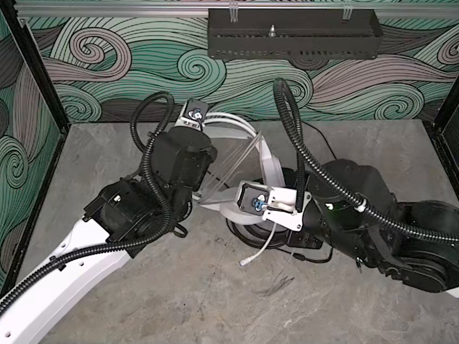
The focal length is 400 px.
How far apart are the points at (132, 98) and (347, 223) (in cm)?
98.6
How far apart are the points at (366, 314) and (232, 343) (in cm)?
29.9
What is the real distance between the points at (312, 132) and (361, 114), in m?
0.185
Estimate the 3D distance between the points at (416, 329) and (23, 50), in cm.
117.3
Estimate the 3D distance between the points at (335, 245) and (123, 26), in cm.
83.6
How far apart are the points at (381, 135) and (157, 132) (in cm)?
92.8
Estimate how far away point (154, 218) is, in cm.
47.1
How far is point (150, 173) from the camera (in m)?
0.503
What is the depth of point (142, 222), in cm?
46.2
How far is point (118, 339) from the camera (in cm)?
83.1
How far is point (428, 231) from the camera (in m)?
0.390
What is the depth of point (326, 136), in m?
1.218
